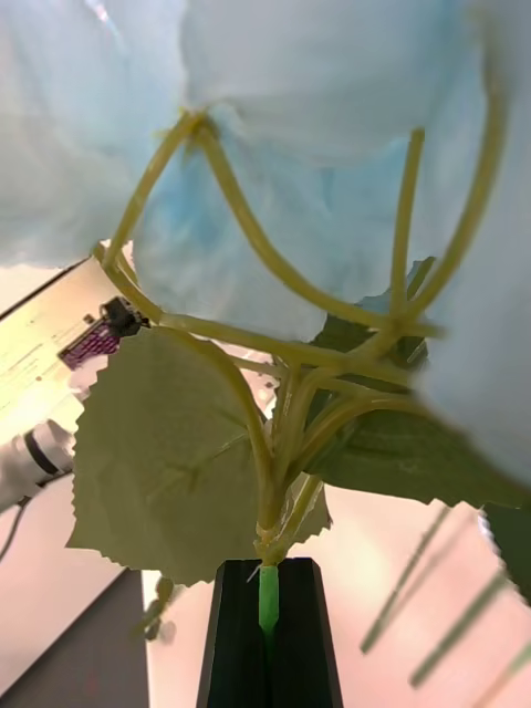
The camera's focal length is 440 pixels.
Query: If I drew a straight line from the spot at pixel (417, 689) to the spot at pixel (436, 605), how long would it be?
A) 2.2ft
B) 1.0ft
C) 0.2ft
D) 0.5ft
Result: C)
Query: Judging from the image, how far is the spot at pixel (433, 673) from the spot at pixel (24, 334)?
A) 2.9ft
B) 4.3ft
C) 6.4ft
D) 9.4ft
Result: C)
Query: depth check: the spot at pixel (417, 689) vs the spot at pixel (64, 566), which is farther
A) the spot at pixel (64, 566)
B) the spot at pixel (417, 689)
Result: A)
